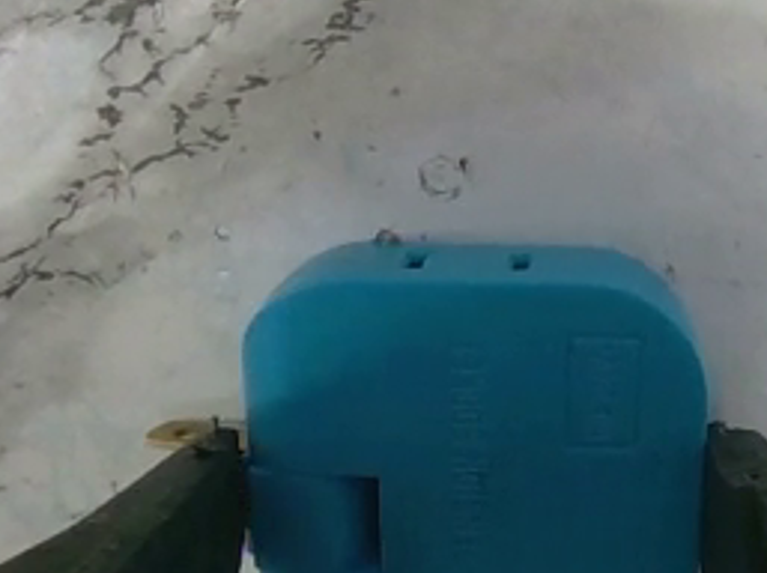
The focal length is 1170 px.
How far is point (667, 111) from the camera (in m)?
0.143
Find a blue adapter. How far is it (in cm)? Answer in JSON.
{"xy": [476, 419], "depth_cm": 13.5}
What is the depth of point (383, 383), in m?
0.135
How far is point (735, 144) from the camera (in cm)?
14.4
